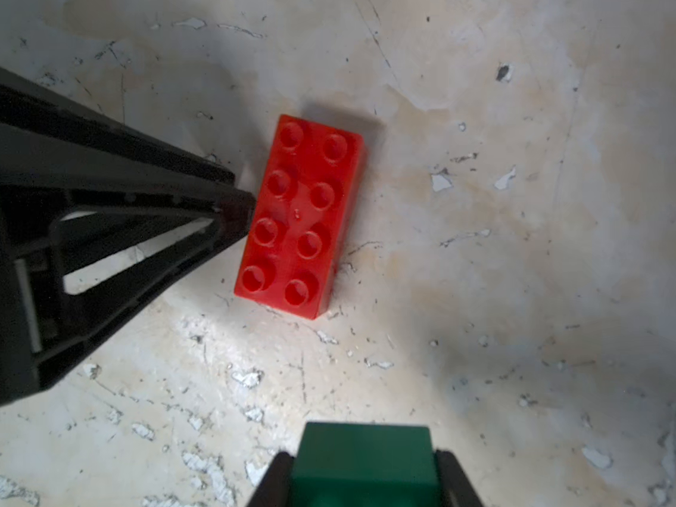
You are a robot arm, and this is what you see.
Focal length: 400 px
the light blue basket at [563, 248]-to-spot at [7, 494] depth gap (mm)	not in frame
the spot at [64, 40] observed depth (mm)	178
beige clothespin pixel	not in frame
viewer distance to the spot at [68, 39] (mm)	178
